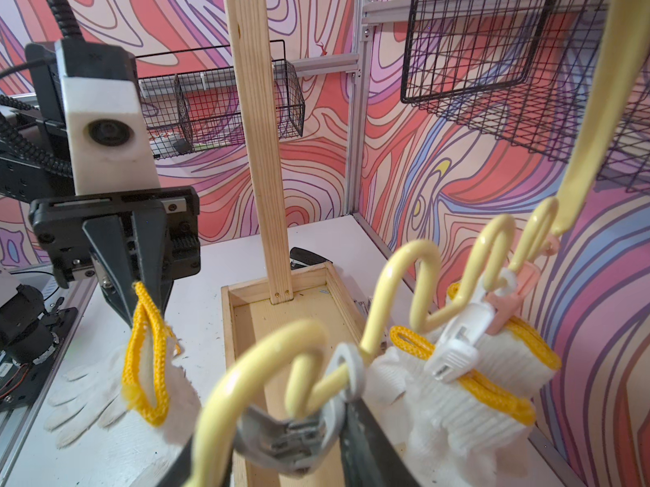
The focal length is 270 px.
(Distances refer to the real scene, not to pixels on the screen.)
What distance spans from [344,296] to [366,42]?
0.544 metres

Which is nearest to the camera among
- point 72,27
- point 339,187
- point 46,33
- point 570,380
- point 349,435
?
point 349,435

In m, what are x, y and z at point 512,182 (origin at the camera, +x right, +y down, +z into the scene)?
(0.257, -0.079, 0.420)

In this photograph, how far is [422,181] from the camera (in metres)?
0.586

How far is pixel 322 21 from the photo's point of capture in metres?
0.611

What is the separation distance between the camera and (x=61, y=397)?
0.401 meters

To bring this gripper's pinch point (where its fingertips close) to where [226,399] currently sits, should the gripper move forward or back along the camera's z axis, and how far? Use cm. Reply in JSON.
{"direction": "back", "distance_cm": 3.8}

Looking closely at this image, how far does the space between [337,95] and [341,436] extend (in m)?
0.750

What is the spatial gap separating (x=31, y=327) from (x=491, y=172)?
0.807 metres

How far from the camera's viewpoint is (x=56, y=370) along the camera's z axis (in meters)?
0.439

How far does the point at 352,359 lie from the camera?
8.0 centimetres

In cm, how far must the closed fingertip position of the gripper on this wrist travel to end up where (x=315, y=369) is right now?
3.2

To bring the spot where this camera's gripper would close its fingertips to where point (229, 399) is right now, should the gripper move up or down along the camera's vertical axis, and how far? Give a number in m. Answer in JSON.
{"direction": "up", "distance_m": 0.019}

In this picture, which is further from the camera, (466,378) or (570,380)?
(570,380)

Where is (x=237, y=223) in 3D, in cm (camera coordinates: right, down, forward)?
(-27.0, -5.7, 79.8)

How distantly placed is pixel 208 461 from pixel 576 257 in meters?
0.441

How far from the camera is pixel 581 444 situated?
392 millimetres

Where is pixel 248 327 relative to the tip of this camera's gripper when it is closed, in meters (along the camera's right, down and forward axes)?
(-0.140, 0.102, 0.420)

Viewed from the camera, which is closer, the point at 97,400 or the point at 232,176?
the point at 97,400

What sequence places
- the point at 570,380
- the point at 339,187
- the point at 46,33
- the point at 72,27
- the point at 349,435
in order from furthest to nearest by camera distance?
1. the point at 339,187
2. the point at 46,33
3. the point at 570,380
4. the point at 72,27
5. the point at 349,435

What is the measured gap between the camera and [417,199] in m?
0.611

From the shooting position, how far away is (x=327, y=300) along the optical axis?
1.882 ft

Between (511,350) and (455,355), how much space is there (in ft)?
0.181

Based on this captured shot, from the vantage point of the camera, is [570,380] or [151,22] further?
[151,22]

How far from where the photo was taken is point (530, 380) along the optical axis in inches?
7.22

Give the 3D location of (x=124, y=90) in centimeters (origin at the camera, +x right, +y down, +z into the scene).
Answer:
(-9.9, -7.1, 12.2)

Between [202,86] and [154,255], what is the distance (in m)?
0.552
